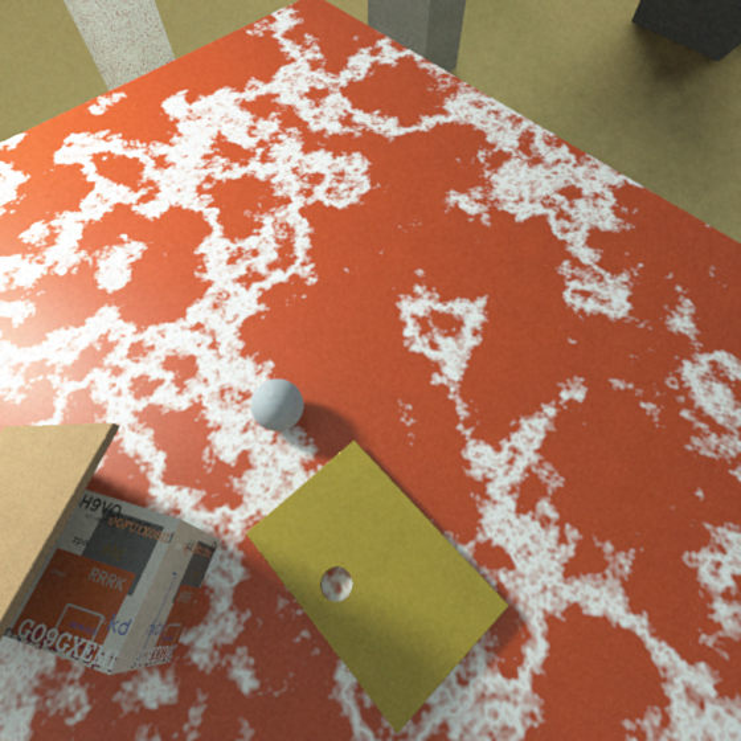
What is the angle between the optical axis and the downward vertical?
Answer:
27 deg
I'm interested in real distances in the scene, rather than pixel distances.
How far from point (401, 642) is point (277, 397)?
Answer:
0.194 m
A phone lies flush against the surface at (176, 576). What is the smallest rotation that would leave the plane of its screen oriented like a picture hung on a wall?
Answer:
0 deg
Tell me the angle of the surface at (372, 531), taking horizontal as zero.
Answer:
0 deg
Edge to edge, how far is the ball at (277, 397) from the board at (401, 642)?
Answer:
0.042 m
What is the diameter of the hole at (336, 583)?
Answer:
0.023 m
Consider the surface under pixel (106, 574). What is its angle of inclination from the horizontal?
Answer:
0 deg
